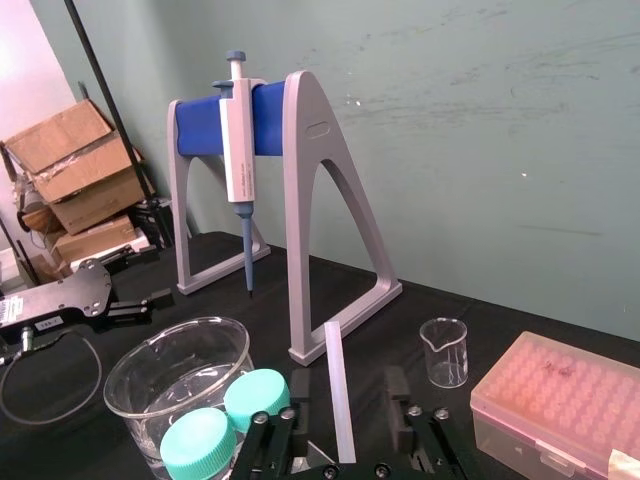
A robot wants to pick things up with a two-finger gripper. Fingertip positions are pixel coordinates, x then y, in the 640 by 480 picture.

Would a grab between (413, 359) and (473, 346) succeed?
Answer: Yes

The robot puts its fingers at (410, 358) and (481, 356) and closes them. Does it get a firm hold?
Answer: Yes

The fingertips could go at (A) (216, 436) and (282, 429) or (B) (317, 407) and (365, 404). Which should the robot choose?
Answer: B

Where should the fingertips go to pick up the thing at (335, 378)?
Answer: [[308, 407], [375, 401]]

